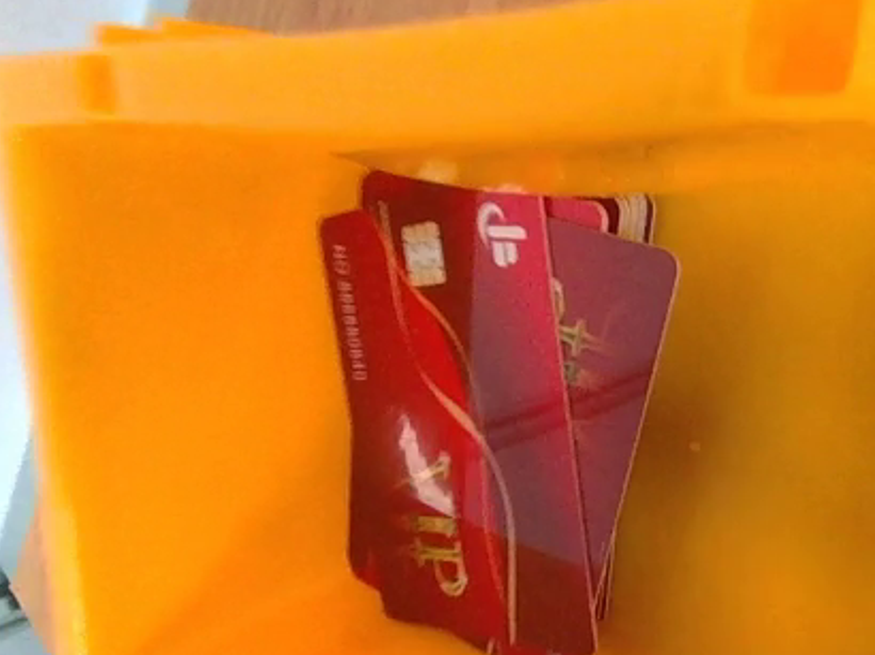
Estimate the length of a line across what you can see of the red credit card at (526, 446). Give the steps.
Real size ≈ 8.6 cm
Edge pixels: (448, 186), (588, 654)
Size in the image = √((588 - 448)² + (654 - 186)²) = 488 px
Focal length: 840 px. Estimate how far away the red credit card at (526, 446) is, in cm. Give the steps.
Depth = focal length × real size / size in the image = 840 × 8.6 / 488 = 14.8 cm
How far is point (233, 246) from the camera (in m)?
0.151
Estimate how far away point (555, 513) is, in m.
0.148
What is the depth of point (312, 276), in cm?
16.8
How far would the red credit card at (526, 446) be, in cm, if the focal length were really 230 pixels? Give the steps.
Depth = focal length × real size / size in the image = 230 × 8.6 / 488 = 4.1 cm
